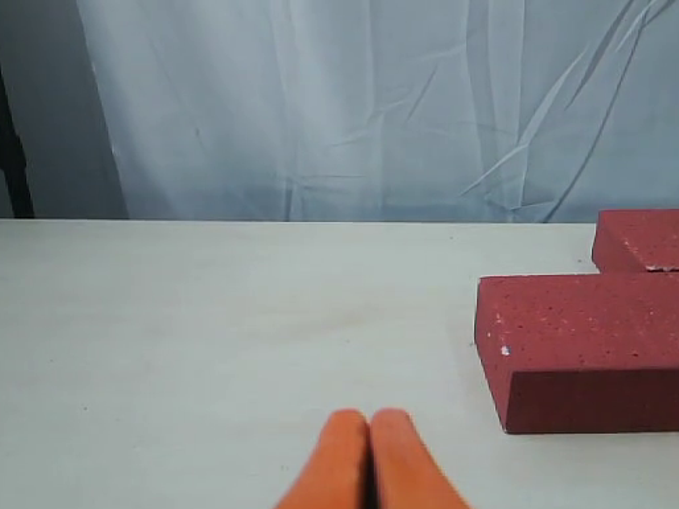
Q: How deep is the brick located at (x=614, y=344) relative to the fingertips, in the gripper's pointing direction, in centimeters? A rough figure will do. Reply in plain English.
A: The brick located at (x=614, y=344) lies ahead of the gripper tips, along the gripper axis, by 27 cm.
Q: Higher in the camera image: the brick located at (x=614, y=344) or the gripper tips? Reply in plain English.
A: In the camera image, the brick located at (x=614, y=344) appears higher than the gripper tips.
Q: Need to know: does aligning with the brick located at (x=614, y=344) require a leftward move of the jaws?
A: No.
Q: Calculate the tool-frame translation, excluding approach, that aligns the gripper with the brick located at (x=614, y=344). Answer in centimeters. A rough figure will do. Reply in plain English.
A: To center the brick located at (x=614, y=344) on the tool axis, the gripper moves 16 cm right and 10 cm down.
